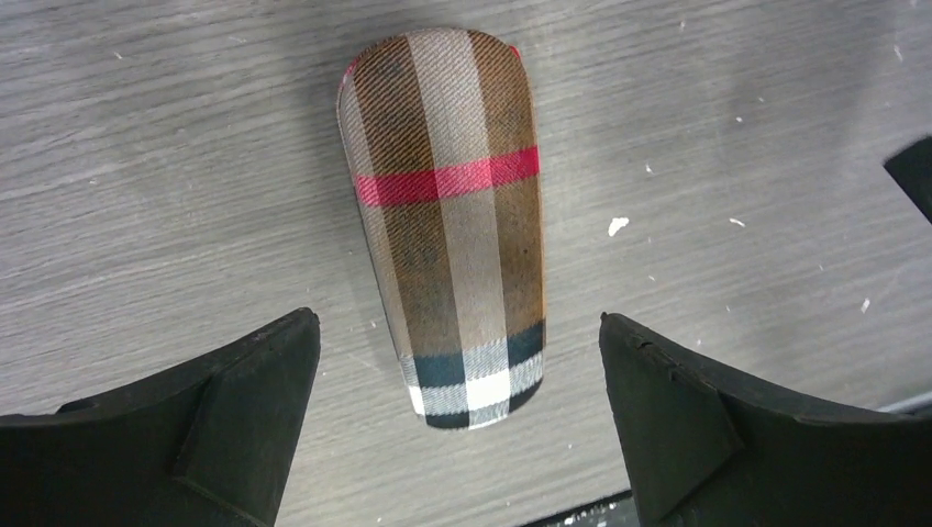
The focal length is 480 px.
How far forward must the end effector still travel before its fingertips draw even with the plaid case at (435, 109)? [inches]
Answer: 1.6 inches
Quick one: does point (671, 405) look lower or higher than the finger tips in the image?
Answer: lower
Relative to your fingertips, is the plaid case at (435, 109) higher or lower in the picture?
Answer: higher
